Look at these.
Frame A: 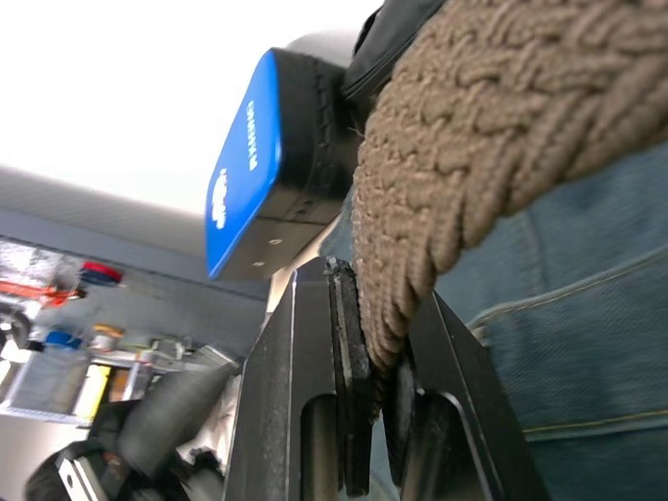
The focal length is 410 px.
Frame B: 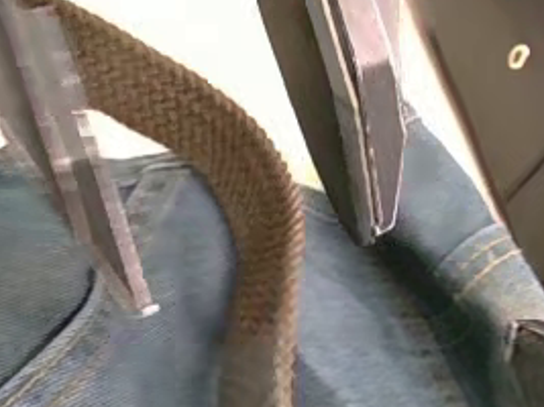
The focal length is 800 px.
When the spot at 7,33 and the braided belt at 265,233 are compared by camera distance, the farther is the braided belt at 265,233.
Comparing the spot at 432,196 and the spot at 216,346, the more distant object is the spot at 432,196.
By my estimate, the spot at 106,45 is 23.4 cm from the camera.
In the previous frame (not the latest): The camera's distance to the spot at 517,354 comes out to 17.0 cm.
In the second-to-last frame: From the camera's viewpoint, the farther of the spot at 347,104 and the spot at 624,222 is the spot at 347,104.
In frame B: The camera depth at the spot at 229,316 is 23.1 cm.
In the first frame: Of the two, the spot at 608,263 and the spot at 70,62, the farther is the spot at 70,62.
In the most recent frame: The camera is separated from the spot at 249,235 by 24.7 cm.
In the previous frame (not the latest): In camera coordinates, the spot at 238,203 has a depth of 51.0 cm.
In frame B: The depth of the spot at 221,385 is 21.5 cm.
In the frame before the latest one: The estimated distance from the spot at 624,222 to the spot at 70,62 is 68.6 cm.
